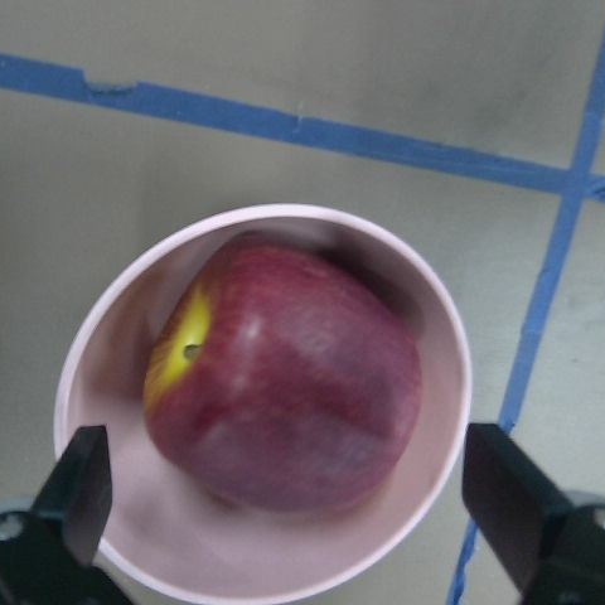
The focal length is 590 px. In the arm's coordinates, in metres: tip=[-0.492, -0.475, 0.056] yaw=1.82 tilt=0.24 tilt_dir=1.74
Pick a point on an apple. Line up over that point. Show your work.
Apple: pixel (280, 393)
Going straight down, the gripper lands at: (284, 442)
Error right in the image ≈ -0.001 m
Error up in the image ≈ 0.015 m
Image right, in the arm's axes = (cos(yaw), sin(yaw)) = (cos(1.82), sin(1.82)) = (-0.247, 0.969)
Image up, in the arm's axes = (-sin(yaw), cos(yaw)) = (-0.969, -0.247)
Move = error right * image right + error up * image up = -0.001 * (-0.247, 0.969) + 0.015 * (-0.969, -0.247) = (-0.014, -0.005) m
New position = tip + move = (-0.492, -0.475) + (-0.014, -0.005) = (-0.506, -0.480) m
Length of the move = sqrt((-0.014)^2 + (-0.005)^2) = 0.015 m
Lined up to begin with (within 0.02 m)? 0.015 < 0.02, so yes
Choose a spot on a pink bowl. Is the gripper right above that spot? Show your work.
Pink bowl: pixel (197, 548)
Going straight down, the gripper lands at: (284, 442)
Error right in the image ≈ -0.022 m
Error up in the image ≈ -0.045 m
Image right, in the arm's axes = (cos(yaw), sin(yaw)) = (cos(1.82), sin(1.82)) = (-0.247, 0.969)
Image up, in the arm's axes = (-sin(yaw), cos(yaw)) = (-0.969, -0.247)
Move = error right * image right + error up * image up = -0.022 * (-0.247, 0.969) + (-0.045) * (-0.969, -0.247) = (0.049, -0.010) m
New position = tip + move = (-0.492, -0.475) + (0.049, -0.010) = (-0.443, -0.485) m
Length of the move = sqrt(0.049^2 + (-0.010)^2) = 0.050 m
Lined up (within 0.02 m)? 0.050 >= 0.02, so no
